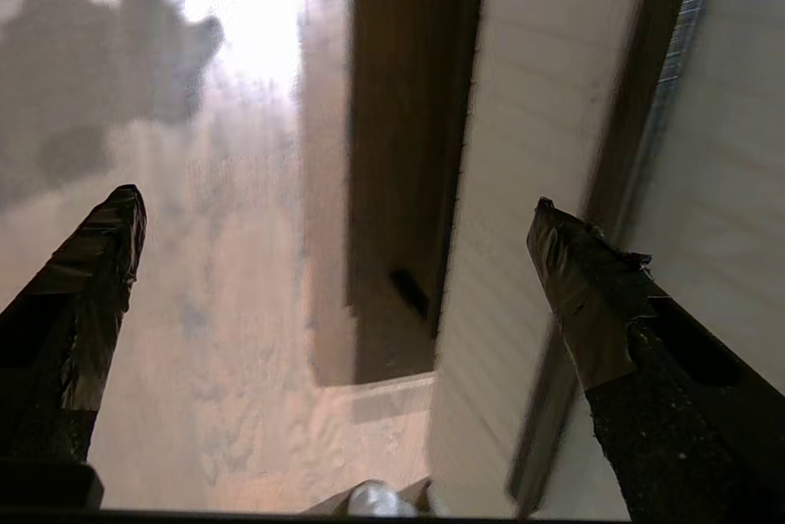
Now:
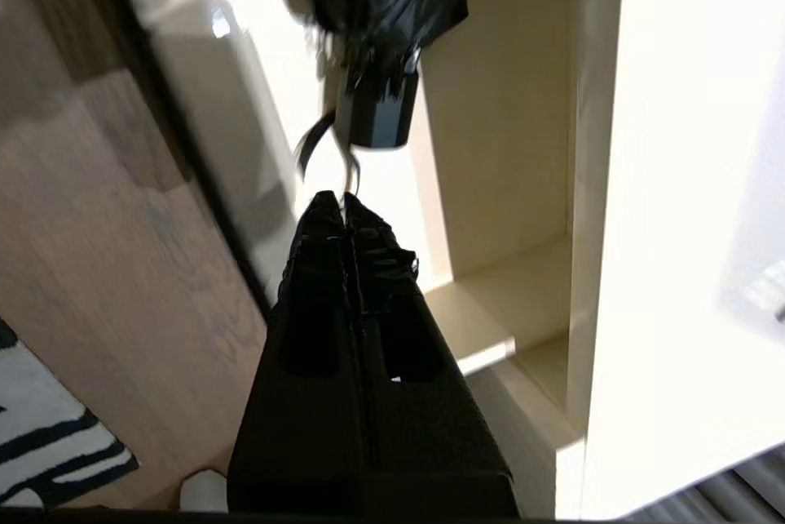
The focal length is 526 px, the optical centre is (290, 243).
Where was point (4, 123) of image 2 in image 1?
[58, 172]
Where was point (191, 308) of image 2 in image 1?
[189, 421]
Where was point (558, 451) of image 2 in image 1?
out of view
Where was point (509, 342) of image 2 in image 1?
out of view
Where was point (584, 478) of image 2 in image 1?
out of view
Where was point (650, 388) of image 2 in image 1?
out of view
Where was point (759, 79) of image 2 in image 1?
out of view
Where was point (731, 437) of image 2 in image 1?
out of view
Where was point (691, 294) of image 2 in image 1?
out of view
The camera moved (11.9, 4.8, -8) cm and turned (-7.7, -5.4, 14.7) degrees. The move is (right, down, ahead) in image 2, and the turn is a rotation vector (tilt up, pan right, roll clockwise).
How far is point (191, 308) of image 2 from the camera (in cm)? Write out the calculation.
In image 1: (189, 421)
Lens distortion: small
With the camera's turn undone = (189, 421) rotated by (7.7, 5.4, -14.7) degrees = (279, 357)
Parallax in x = 279 - 191 = 88 px
Pixels from centre = 279 - 290 = -11 px
Depth = (focal length * move right - pixels from centre * move ahead) / parallax = (526 * 11.9 - (-11) * (-8)) / 88 = (6259.4 - 88) / 88 = 6171.4 / 88 = 70.1 cm
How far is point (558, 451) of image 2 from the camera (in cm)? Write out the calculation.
In image 1: out of view, so can't triangulate
Depth by eye ≈ 29.3 cm
